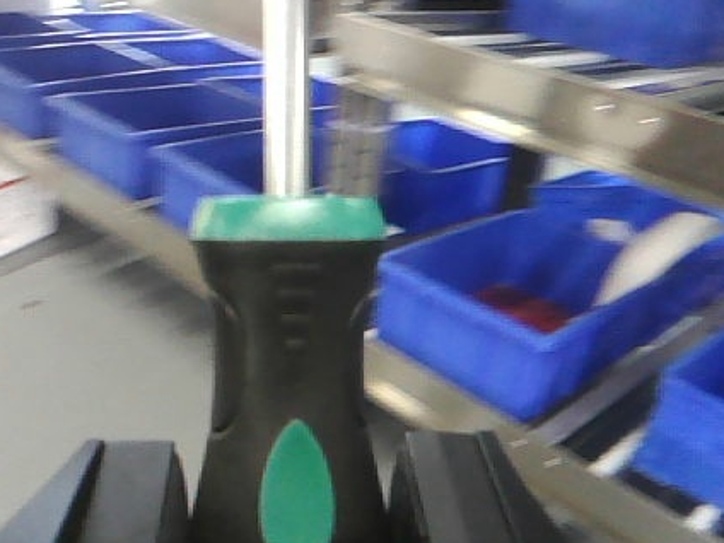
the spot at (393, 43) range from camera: 1212 mm.
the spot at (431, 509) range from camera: 97 mm.
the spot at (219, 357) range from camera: 114 mm.
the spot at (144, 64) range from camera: 2609 mm.
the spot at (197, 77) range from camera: 2583 mm.
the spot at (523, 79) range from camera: 1089 mm.
